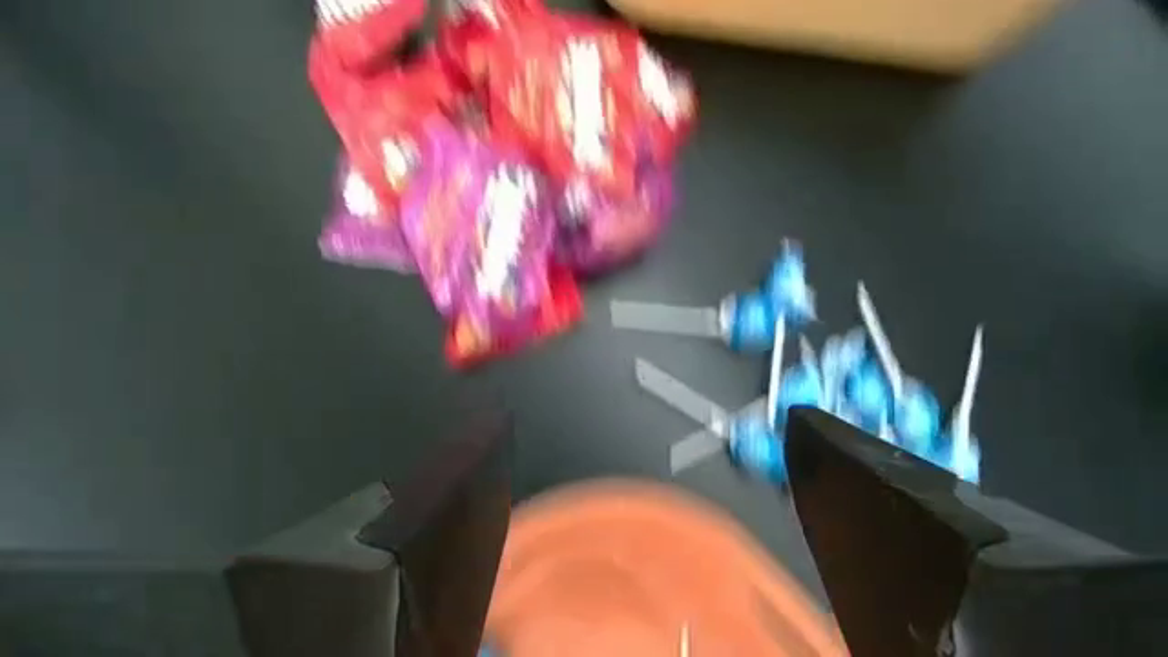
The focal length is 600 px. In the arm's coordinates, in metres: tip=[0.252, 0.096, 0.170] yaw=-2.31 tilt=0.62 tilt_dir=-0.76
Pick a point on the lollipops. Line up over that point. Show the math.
Lollipops: at (822, 373)
Where the gripper would land: (610, 468)
Error right in the picture ≈ 0.098 m
Error up in the picture ≈ 0.043 m
Picture right, in the arm's axes = (cos(yaw), sin(yaw)) = (cos(-2.31), sin(-2.31)) = (-0.674, -0.739)
Picture up, in the arm's axes = (-sin(yaw), cos(yaw)) = (0.739, -0.674)
Move = error right × picture right + error up × picture up = 0.098 × (-0.674, -0.739) + 0.043 × (0.739, -0.674) = (-0.034, -0.101) m
Goal = tip + move = (0.252, 0.096) + (-0.034, -0.101) = (0.218, -0.005) m
Distance to move = √((-0.034)² + (-0.101)²) = 0.107 m
Lined up before the move (within 0.02 m)? 0.107 ≥ 0.02, so no
